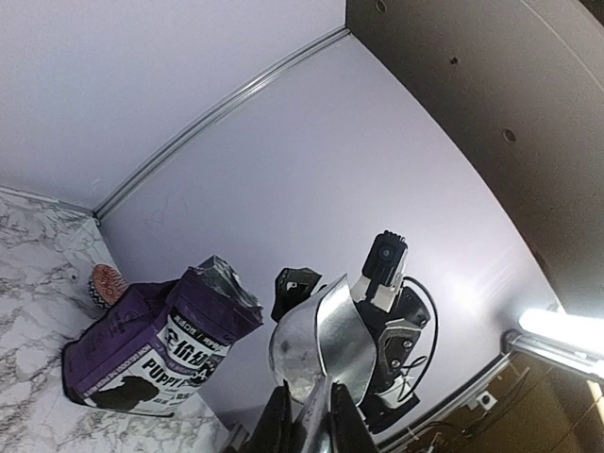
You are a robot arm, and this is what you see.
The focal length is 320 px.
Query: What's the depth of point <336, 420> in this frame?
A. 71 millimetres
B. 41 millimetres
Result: A.
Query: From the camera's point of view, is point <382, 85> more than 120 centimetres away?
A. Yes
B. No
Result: B.
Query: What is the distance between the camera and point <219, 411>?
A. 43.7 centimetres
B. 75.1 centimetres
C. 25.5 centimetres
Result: B.
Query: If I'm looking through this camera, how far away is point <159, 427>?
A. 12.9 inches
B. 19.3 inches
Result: B.
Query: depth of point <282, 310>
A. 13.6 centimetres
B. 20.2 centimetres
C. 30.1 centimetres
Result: C.
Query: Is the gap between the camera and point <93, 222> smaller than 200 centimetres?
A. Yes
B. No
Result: A.
